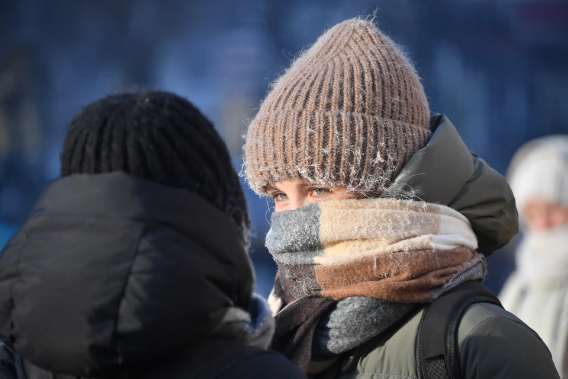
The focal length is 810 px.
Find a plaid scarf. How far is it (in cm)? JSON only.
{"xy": [362, 270], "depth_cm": 110.0}
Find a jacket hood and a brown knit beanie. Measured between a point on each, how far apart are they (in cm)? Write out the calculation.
Jacket hood: at (462, 186), depth ≈ 116.1 cm
Brown knit beanie: at (341, 115), depth ≈ 115.6 cm
Difference in the image plane ≈ 20.2 cm
Depth difference = 116.1 - 115.6 = 0.5 cm
Total distance = sqrt(difference in the image plane^2 + depth difference^2) = sqrt(20.2^2 + 0.5^2) = 20.2 cm
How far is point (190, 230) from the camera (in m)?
0.771
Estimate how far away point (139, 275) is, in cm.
74.9
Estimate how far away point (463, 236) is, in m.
1.134
